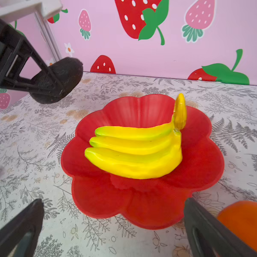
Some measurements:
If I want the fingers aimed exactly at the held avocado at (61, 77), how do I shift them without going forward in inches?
left by 2.9in; up by 2.0in
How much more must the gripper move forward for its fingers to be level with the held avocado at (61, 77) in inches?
6.1in
